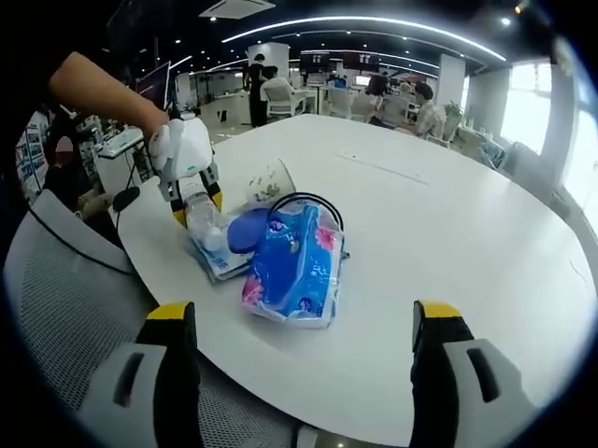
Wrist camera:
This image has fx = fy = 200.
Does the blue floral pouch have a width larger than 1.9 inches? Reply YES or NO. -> YES.
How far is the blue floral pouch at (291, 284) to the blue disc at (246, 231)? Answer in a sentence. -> The blue disc at (246, 231) lies at a distance from the blue floral pouch at (291, 284) of about 6 inches.
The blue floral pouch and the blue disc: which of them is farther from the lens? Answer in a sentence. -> Out of the blue floral pouch and the blue disc, the one further from the camera is the blue disc.
